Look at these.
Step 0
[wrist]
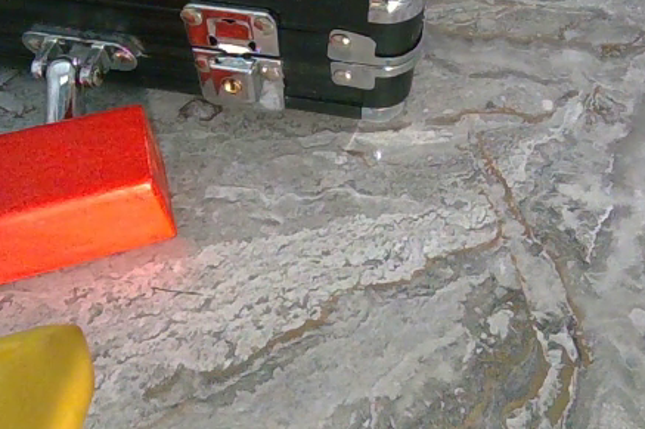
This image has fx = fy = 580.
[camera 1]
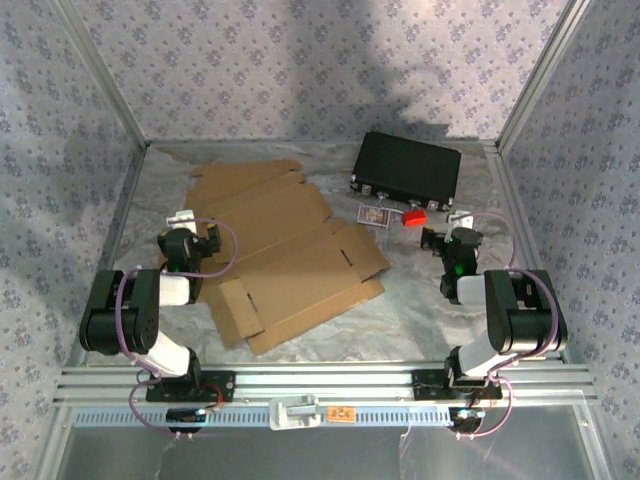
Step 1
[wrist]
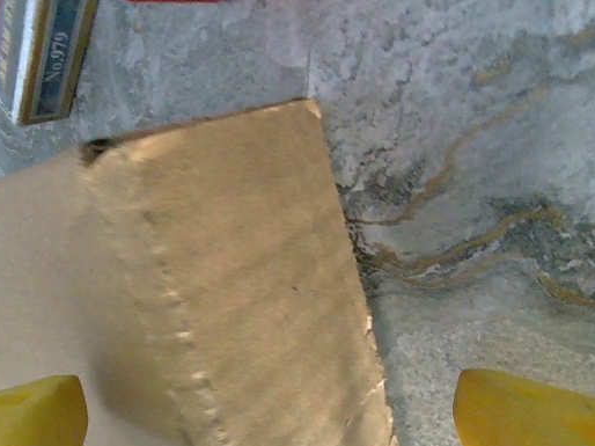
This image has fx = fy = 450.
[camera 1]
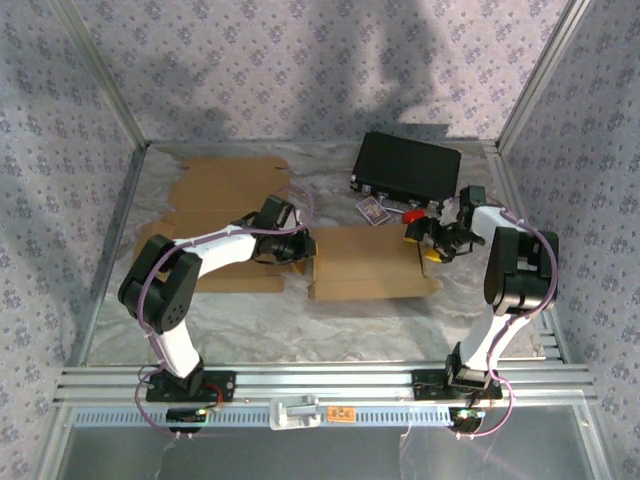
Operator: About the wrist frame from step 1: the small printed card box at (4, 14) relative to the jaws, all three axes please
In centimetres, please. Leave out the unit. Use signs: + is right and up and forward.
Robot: -7.9, 7.1, 7.9
